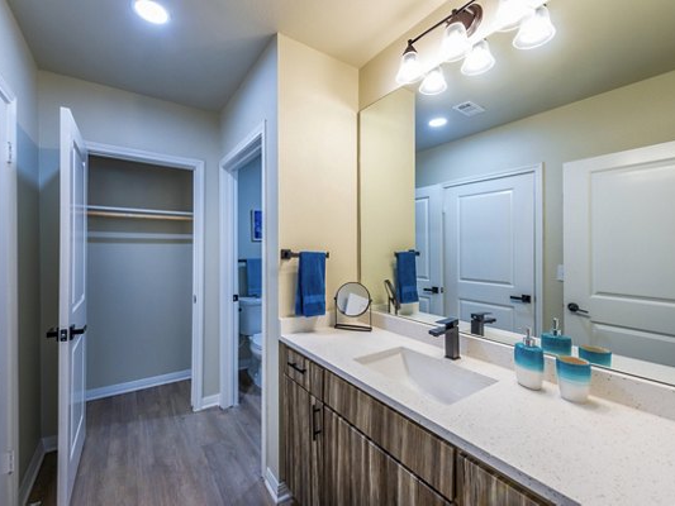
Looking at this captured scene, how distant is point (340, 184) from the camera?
73.5 inches

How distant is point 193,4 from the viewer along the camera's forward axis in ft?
4.65

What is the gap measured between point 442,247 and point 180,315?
8.33ft

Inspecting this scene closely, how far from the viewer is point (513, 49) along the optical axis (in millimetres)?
1340

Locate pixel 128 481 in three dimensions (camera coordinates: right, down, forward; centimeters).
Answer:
(-116, 127, 169)

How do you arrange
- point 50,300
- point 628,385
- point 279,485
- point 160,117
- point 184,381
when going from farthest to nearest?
point 184,381 → point 160,117 → point 50,300 → point 279,485 → point 628,385

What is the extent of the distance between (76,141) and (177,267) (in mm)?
1502

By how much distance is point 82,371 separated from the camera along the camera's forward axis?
1.96 metres

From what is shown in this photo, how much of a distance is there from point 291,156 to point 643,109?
1370mm

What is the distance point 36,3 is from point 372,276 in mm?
2126

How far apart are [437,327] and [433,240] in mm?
520

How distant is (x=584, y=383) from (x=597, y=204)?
2.01 feet

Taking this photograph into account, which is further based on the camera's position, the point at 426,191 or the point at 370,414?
the point at 426,191

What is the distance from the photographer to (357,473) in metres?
1.12

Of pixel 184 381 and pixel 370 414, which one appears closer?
pixel 370 414

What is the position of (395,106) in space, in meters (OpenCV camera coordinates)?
(0.33, -0.85, 1.83)

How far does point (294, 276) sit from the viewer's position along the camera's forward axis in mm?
1703

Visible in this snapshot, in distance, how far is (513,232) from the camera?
4.67ft

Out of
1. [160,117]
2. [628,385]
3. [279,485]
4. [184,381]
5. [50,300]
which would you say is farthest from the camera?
[184,381]

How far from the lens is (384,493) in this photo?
3.30ft

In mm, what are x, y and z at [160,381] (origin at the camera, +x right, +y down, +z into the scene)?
(-1683, 1216, 2890)

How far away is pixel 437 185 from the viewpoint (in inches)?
67.0
